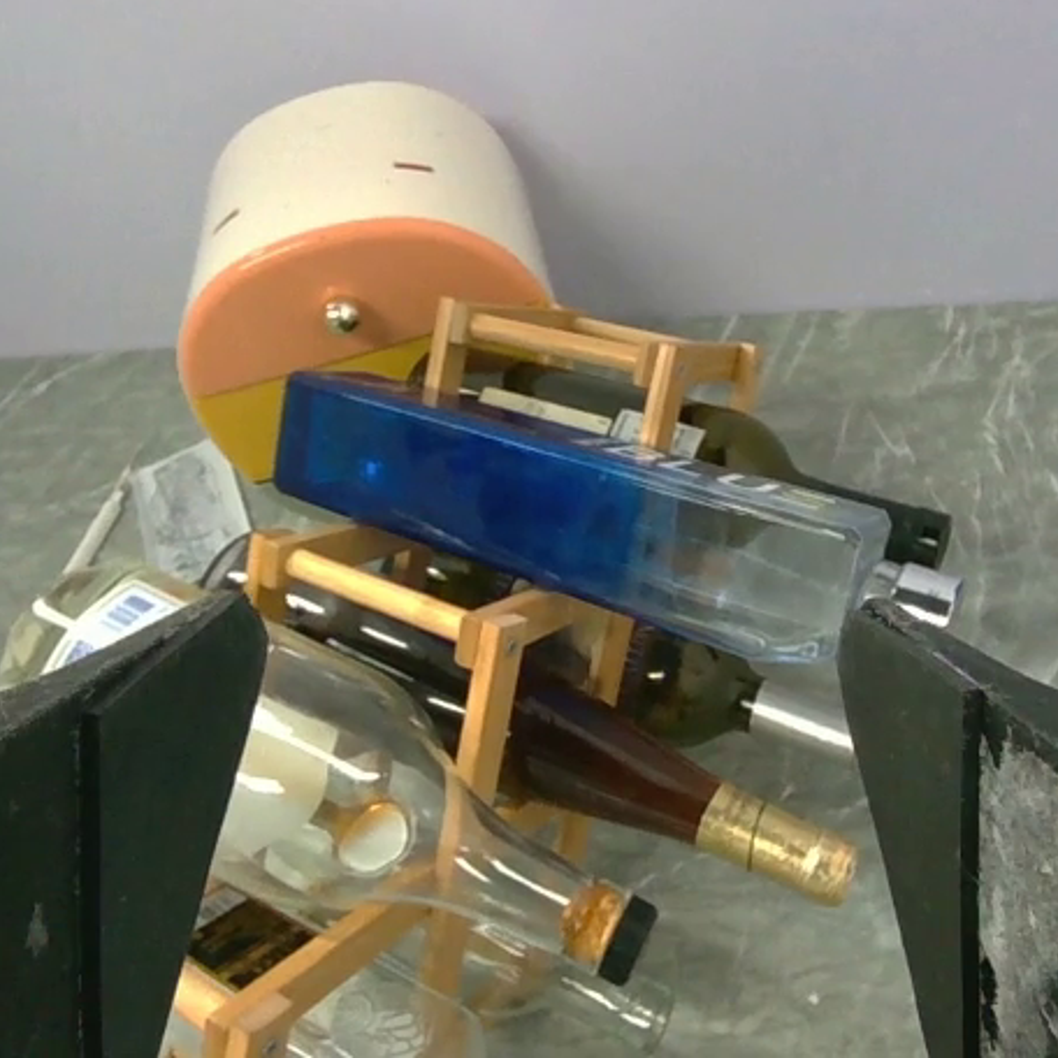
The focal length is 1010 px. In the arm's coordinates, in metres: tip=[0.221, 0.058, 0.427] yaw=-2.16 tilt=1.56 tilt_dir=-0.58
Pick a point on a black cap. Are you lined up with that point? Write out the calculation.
Black cap: pixel (639, 912)
Where the gripper would land if lowered vertically: below the image
Gap right in the image ≈ -0.022 m
Gap up in the image ≈ 0.025 m
Image right, in the arm's axes = (cos(yaw), sin(yaw)) = (cos(-2.16), sin(-2.16)) = (-0.556, -0.831)
Image up, in the arm's axes = (-sin(yaw), cos(yaw)) = (0.831, -0.556)
Move = gap right × image right + gap up × image up = -0.022 × (-0.556, -0.831) + 0.025 × (0.831, -0.556) = (0.033, 0.004) m
Goal = tip + move = (0.221, 0.058) + (0.033, 0.004) = (0.254, 0.062) m
Distance to move = √(0.033² + 0.004²) = 0.033 m
Lined up (within 0.02 m)? 0.033 ≥ 0.02, so no
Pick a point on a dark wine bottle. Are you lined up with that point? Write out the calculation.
Dark wine bottle: pixel (729, 441)
Where the gripper would land if lowered vertically: below the image
Gap right in the image ≈ 0.025 m
Gap up in the image ≈ 0.247 m
Image right, in the arm's axes = (cos(yaw), sin(yaw)) = (cos(-2.16), sin(-2.16)) = (-0.556, -0.831)
Image up, in the arm's axes = (-sin(yaw), cos(yaw)) = (0.831, -0.556)
Move = gap right × image right + gap up × image up = 0.025 × (-0.556, -0.831) + 0.247 × (0.831, -0.556) = (0.191, -0.158) m
Goal = tip + move = (0.221, 0.058) + (0.191, -0.158) = (0.412, -0.100) m
Distance to move = √(0.191² + (-0.158)²) = 0.248 m
Lined up (within 0.02 m)? 0.248 ≥ 0.02, so no
